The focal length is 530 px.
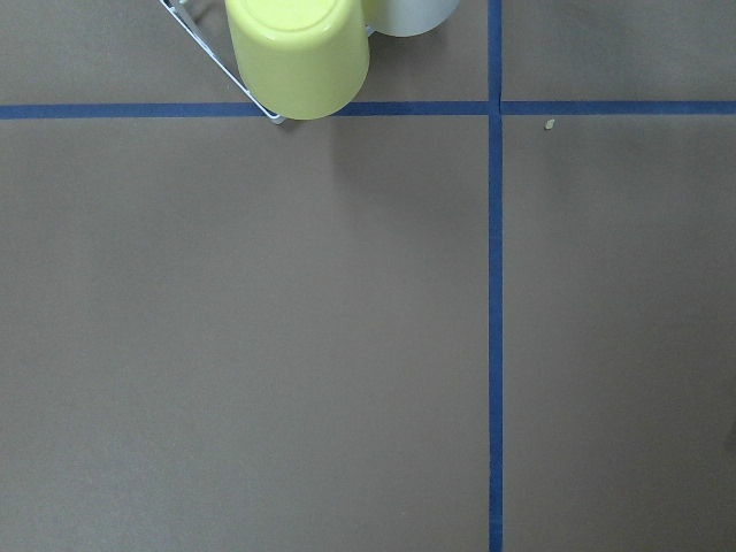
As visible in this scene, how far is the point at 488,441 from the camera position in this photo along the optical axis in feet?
1.289

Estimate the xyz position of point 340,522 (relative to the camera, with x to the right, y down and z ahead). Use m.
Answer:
(-0.020, 0.180, 0.394)

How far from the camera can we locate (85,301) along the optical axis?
0.389 m

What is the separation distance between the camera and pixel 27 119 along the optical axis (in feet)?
1.262

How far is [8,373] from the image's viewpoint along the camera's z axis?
390 millimetres

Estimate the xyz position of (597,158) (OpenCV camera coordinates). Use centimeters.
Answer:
(16.6, -8.8, 38.8)

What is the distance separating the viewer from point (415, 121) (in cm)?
38.7

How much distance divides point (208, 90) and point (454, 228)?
0.203m

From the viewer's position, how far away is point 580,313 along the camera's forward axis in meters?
0.391

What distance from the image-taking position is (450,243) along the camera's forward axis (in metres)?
0.389

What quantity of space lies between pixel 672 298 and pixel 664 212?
63 millimetres

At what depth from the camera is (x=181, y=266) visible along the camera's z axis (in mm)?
389

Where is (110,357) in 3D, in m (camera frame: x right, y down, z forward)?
(-0.188, 0.057, 0.390)

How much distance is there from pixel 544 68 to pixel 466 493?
0.315 m

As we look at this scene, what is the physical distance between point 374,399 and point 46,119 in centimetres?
31.3

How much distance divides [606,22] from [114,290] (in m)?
0.406

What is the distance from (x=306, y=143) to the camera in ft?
1.267

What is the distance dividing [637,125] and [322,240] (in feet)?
0.798
